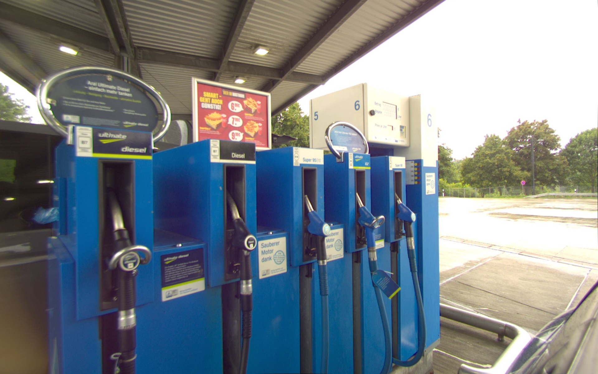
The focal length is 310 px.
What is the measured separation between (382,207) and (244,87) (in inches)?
809

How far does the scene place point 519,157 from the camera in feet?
163

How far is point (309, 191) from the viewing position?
6.61 ft

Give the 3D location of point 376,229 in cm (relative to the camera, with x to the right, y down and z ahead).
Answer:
(275, 151, 1041)

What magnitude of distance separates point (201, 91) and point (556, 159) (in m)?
62.1

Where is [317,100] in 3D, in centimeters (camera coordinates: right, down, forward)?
(16, -58, 223)

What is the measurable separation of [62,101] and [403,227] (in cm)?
1469

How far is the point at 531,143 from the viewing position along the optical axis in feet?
170

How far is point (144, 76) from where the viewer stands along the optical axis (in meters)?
1.03

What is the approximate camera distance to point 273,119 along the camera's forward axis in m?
1.58

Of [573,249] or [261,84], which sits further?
[573,249]

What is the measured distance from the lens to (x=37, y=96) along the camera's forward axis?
496 inches

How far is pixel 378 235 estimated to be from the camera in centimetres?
931

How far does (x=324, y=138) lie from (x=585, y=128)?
6874 centimetres

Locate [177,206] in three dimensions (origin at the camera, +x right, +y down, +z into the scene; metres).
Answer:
(-0.91, 0.17, 2.39)

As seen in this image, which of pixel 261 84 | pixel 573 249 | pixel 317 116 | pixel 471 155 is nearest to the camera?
pixel 261 84

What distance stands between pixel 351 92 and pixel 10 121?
82.6 inches

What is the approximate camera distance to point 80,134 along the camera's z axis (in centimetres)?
205

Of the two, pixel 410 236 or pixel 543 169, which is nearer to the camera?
pixel 410 236

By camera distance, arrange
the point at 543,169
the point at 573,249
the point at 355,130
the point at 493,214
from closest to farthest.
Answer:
1. the point at 355,130
2. the point at 573,249
3. the point at 493,214
4. the point at 543,169

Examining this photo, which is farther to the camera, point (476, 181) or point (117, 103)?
point (476, 181)

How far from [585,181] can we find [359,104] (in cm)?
7264

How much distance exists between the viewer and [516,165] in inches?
1910
